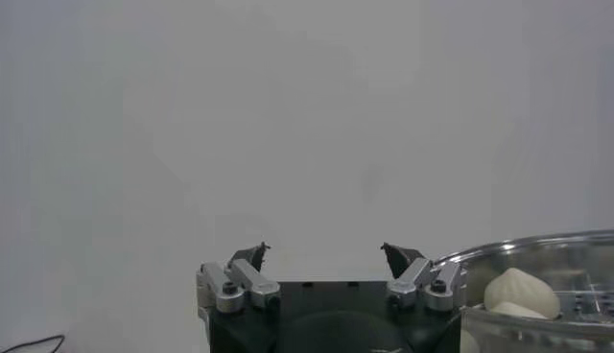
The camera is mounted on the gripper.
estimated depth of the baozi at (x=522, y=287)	35.9 cm
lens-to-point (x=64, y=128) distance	59.5 cm
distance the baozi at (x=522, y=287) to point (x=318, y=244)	34.7 cm
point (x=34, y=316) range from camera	58.6 cm
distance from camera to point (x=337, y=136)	62.7 cm
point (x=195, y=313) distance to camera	60.6 cm
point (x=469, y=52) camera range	64.1 cm
